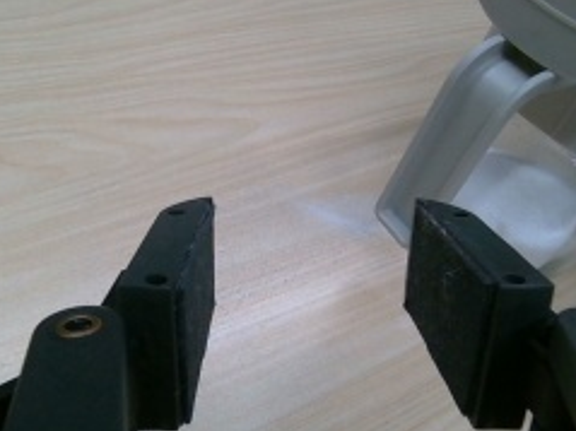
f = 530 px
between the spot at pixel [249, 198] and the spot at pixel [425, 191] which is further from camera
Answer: the spot at pixel [249, 198]
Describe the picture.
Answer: Two black gripper jaws are open above a pale wood-grain surface, with a grey object that has a handle-like loop partly in view at the upper right.
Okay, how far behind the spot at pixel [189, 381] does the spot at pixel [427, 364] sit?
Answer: 102 mm
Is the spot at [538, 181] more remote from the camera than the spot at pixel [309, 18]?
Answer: no
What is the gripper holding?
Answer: Nothing
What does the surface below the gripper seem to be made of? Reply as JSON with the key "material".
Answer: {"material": "wood or wood-look laminate"}
